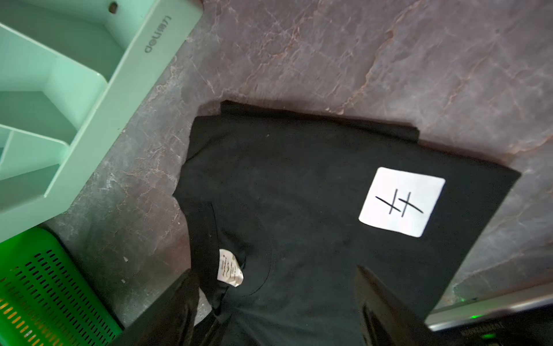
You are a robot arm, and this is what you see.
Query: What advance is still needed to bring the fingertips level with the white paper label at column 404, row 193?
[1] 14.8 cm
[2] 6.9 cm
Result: [2]
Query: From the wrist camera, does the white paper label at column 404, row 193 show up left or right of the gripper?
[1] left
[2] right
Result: [2]
